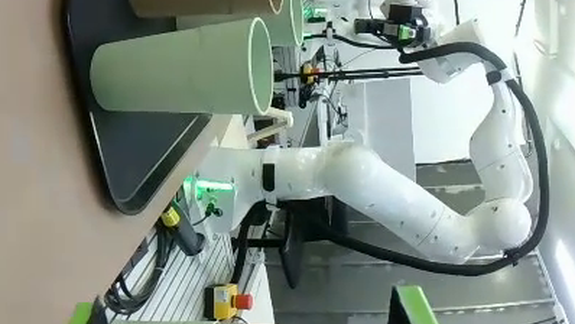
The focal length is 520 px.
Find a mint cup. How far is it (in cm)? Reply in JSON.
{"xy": [214, 70], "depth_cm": 41.7}
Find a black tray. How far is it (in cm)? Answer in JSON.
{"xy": [137, 146], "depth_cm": 56.6}
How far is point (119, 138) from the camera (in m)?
0.524
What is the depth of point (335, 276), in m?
3.857
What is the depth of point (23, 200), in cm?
37.5
